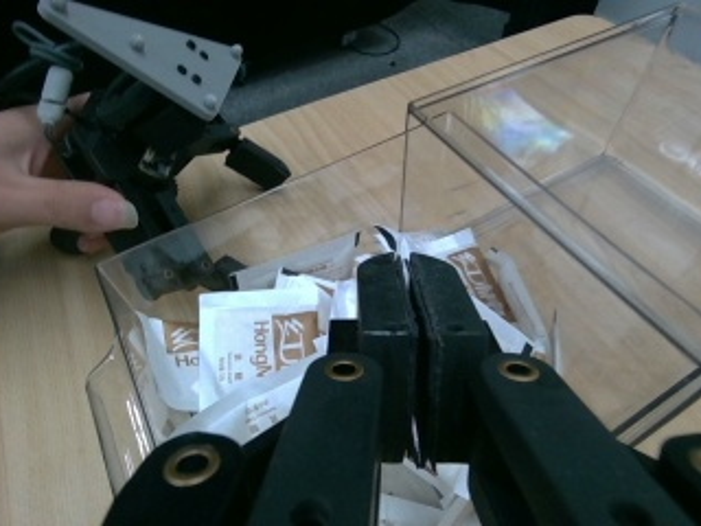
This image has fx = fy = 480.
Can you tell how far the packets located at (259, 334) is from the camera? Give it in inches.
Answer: 7.6 inches
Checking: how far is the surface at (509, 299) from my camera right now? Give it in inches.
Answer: 8.2 inches
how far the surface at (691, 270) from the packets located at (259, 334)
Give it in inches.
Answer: 10.4 inches
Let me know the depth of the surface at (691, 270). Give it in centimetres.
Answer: 28.5 centimetres
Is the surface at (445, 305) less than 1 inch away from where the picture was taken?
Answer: no
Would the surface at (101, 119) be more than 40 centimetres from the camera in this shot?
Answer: no
